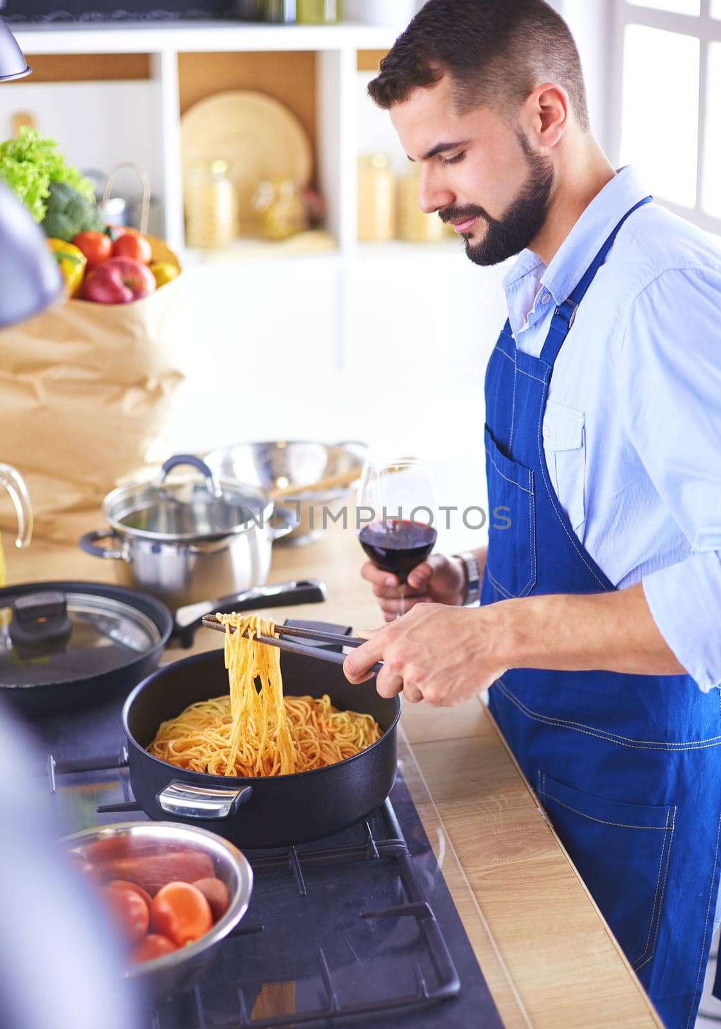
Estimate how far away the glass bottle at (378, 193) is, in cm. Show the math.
Opposite edges: (376, 154), (376, 242)
Physical span ≈ 16.4 cm
Span in pixels = 242 - 154 = 88 px
Focal length ≈ 2150 px
Distance = focal length · physical span / span in pixels = 2150 · 16.4 / 88 = 400.7 cm
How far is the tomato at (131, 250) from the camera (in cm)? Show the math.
Opposite edges: (112, 248), (151, 248)
Physical span ≈ 4.7 cm
Span in pixels = 151 - 112 = 39 px
Distance = focal length · physical span / span in pixels = 2150 · 4.7 / 39 = 259.1 cm
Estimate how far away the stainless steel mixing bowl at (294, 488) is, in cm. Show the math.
Opposite edges: (205, 460), (365, 460)
Physical span ≈ 20.1 cm
Span in pixels = 365 - 205 = 160 px
Distance = focal length · physical span / span in pixels = 2150 · 20.1 / 160 = 270.1 cm
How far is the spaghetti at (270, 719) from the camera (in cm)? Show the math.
Opposite edges: (156, 732), (381, 732)
Physical span ≈ 21.2 cm
Span in pixels = 381 - 156 = 225 px
Distance = focal length · physical span / span in pixels = 2150 · 21.2 / 225 = 202.6 cm
